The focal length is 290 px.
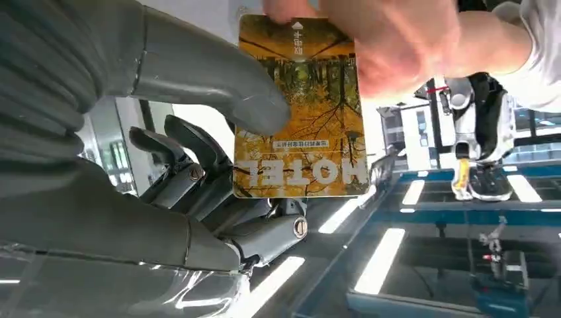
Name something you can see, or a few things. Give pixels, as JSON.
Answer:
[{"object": "card", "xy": [298, 112]}]

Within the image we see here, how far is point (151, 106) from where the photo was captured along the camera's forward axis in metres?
3.16
